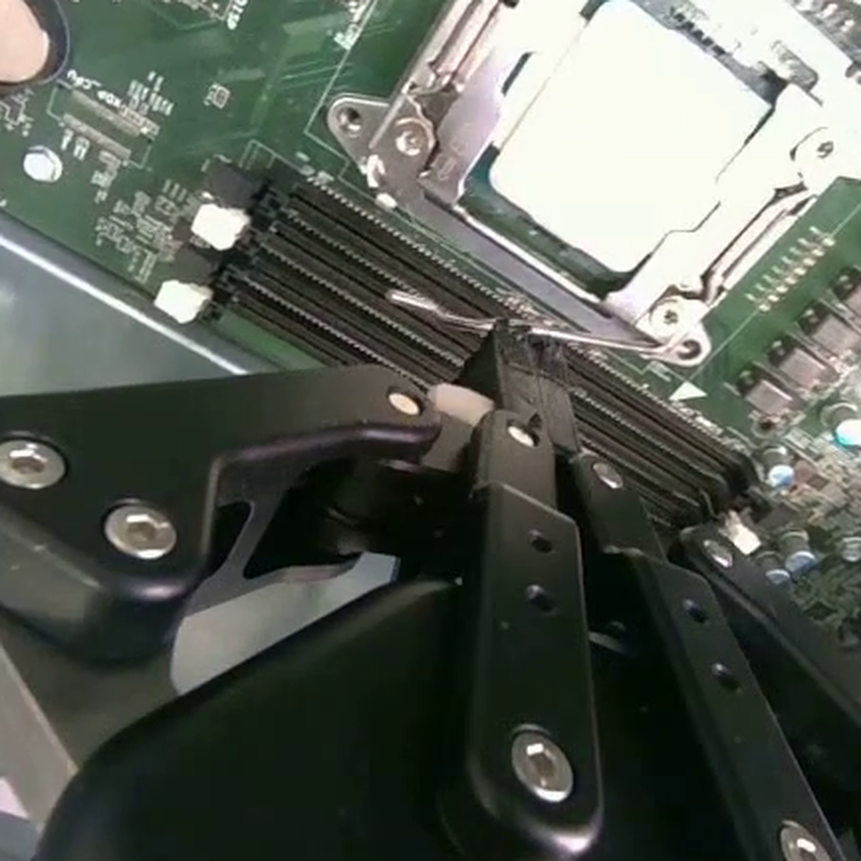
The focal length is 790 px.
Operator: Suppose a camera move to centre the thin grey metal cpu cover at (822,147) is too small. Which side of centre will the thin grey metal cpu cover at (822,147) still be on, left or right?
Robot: Right.
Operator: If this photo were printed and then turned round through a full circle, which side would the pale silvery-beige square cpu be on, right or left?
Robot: Right.
